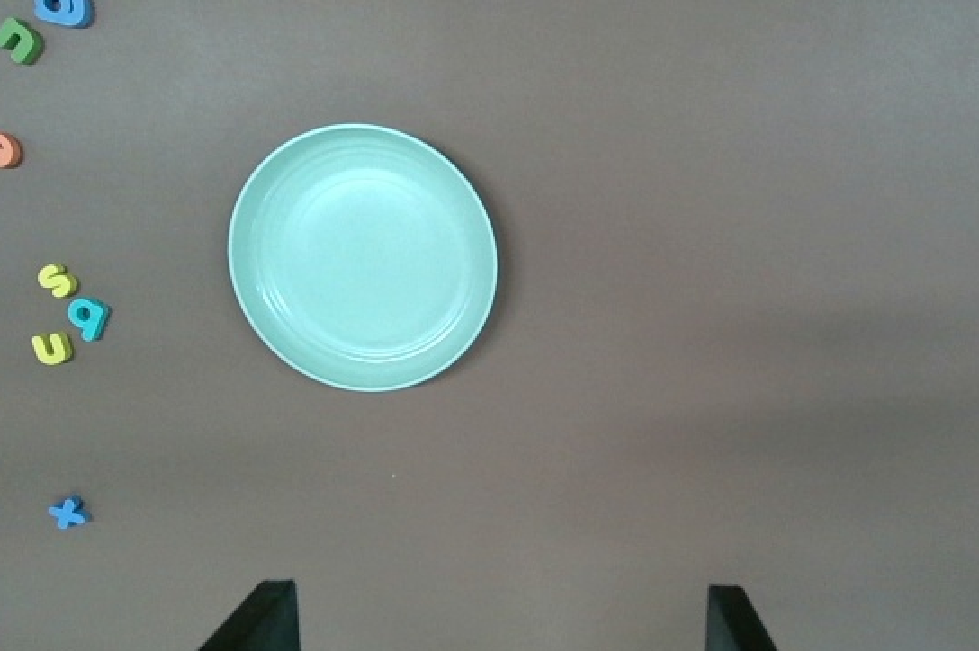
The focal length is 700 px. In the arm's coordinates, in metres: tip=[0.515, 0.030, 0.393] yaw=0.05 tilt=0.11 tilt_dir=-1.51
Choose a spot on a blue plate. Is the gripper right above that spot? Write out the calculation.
Blue plate: pixel (360, 245)
Where the gripper would land: (535, 308)
Gap right in the picture ~ -0.132 m
Gap up in the picture ~ 0.053 m
Picture right, in the arm's axes = (cos(yaw), sin(yaw)) = (cos(0.05), sin(0.05)) = (0.999, 0.050)
Picture up, in the arm's axes = (-sin(yaw), cos(yaw)) = (-0.050, 0.999)
Move = gap right * picture right + gap up * picture up = -0.132 * (0.999, 0.050) + 0.053 * (-0.050, 0.999) = (-0.135, 0.046) m
Goal = tip + move = (0.515, 0.030) + (-0.135, 0.046) = (0.380, 0.076) m
Distance to move = sqrt((-0.135)**2 + 0.046**2) = 0.143 m
Lined up (within 0.02 m)? 0.143 >= 0.02, so no
